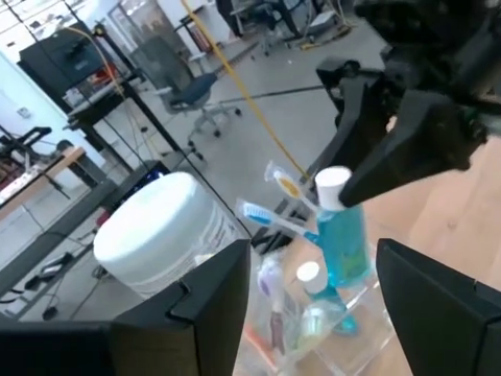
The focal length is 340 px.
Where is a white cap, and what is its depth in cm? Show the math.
Pixel: (332, 178)
Edge pixels: (333, 167), (333, 210)
Size in the image = 210 - 167 = 43 px
Actual size: about 2.8 cm
Depth = focal length * actual size / size in the image = 340 * 2.8 / 43 = 22.1 cm
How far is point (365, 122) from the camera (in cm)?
23.3
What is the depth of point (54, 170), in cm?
210.8
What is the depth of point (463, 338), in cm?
6.3
